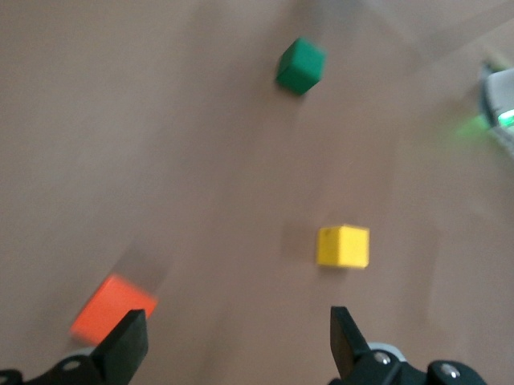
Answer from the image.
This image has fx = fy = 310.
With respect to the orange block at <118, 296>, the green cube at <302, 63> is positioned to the right in the frame.
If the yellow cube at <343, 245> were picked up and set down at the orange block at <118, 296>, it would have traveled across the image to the left.
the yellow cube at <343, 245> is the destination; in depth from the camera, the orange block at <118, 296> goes farther
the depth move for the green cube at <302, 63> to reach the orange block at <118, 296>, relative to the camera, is closer
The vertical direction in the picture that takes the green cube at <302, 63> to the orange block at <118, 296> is down.
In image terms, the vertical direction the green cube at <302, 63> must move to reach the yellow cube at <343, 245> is down.
